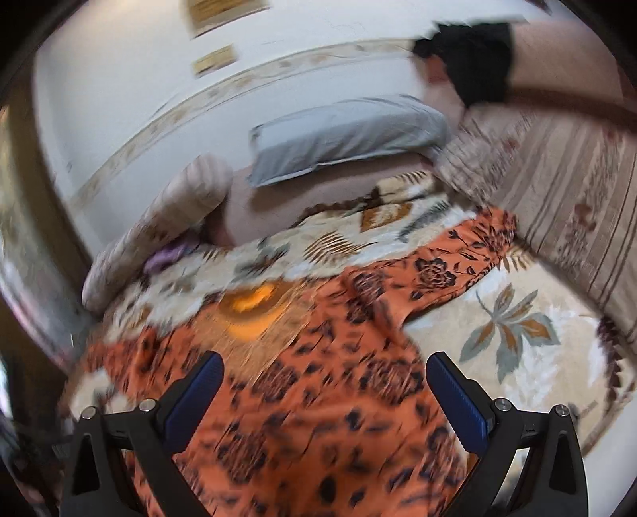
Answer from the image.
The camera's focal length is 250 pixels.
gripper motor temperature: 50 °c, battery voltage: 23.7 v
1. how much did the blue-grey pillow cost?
can't tell from the photo
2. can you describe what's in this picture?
an orange floral garment is spread out on a leaf-patterned cover with cushions around it, and two dark gripper jaws with blue pads reach in from the bottom.
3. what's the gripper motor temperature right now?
the gripper motor is at 50 °c.
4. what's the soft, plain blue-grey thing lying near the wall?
a pillow
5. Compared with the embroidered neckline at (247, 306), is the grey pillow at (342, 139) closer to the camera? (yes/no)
No.
